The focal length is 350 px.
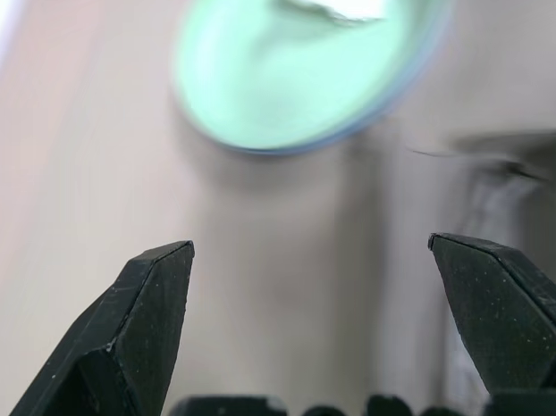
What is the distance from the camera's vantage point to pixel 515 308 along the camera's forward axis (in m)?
0.069

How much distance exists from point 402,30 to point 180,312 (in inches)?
8.15

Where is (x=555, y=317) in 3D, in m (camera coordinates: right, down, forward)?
(0.048, 0.019, 0.060)

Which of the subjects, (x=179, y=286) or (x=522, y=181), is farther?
(x=522, y=181)

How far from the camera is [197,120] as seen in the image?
0.268 m

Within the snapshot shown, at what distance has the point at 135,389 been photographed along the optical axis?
0.064 meters

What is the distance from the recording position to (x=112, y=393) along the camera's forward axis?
0.060 meters

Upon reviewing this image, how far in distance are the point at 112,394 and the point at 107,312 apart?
0.014 meters

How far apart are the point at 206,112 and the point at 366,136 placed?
4.88 inches

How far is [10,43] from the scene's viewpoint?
17.64 inches

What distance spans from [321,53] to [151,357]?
0.735 feet

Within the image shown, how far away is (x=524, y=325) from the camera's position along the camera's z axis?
0.066 meters

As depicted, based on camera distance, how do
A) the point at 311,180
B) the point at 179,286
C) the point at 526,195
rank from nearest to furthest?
the point at 179,286 < the point at 526,195 < the point at 311,180

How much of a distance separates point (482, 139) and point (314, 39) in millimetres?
130

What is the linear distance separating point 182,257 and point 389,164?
0.481 feet

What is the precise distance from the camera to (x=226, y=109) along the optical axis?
0.265m

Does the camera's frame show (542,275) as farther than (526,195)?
No

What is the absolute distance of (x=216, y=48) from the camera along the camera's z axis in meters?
0.281

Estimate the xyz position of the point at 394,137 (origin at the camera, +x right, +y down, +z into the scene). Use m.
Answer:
(0.068, -0.041, 0.205)

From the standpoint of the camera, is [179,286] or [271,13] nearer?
[179,286]

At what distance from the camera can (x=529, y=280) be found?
0.069m

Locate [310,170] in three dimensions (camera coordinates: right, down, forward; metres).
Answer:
(0.021, -0.024, 0.229)

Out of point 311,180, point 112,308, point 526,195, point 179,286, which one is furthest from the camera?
point 311,180
